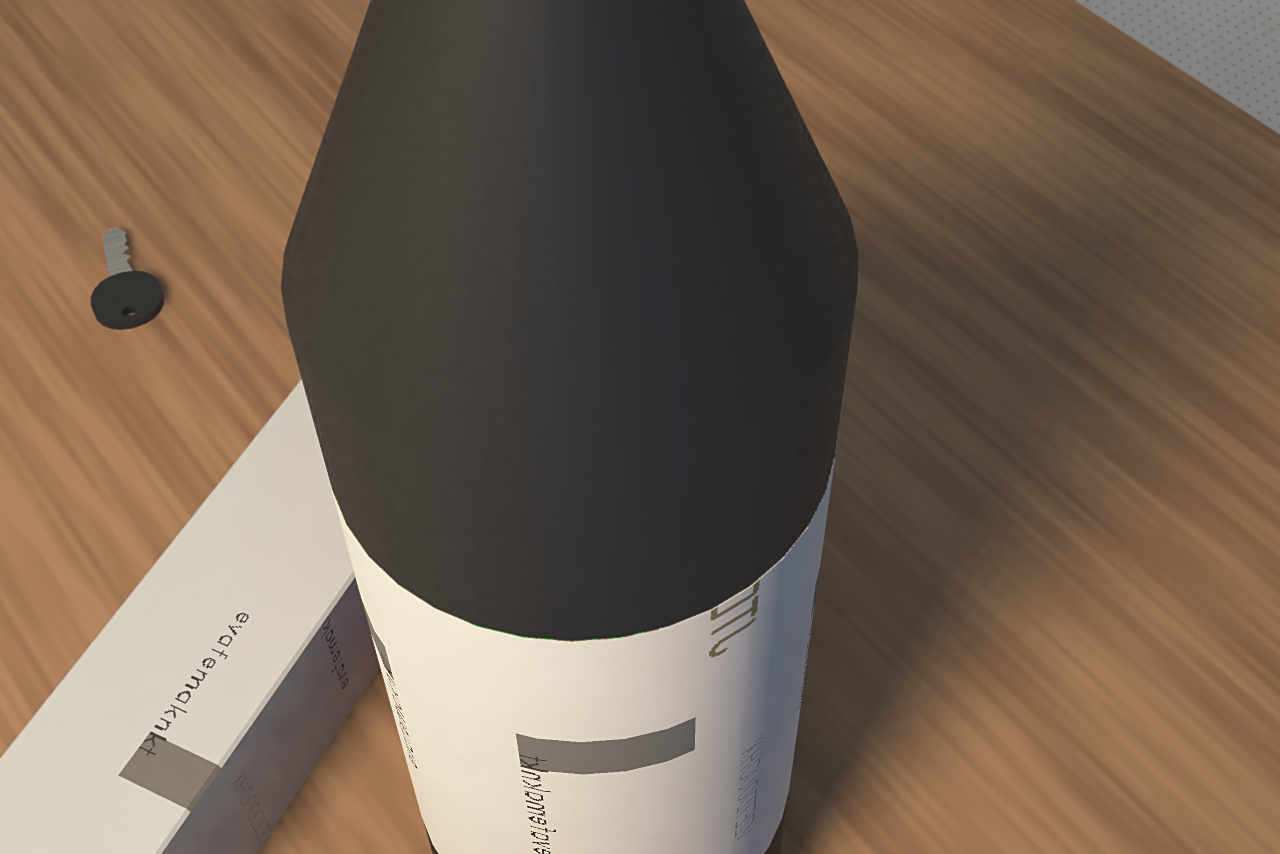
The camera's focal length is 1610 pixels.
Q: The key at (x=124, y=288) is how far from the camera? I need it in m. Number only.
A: 0.460
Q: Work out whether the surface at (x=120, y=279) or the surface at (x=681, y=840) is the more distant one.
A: surface at (x=120, y=279)
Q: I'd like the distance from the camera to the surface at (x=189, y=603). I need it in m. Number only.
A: 0.350
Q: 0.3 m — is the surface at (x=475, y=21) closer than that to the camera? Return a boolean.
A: true
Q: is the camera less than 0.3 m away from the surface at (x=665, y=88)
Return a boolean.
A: true
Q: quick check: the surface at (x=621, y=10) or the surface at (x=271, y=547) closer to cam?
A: surface at (x=621, y=10)
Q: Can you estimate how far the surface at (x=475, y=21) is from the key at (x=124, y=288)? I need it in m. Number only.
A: 0.324
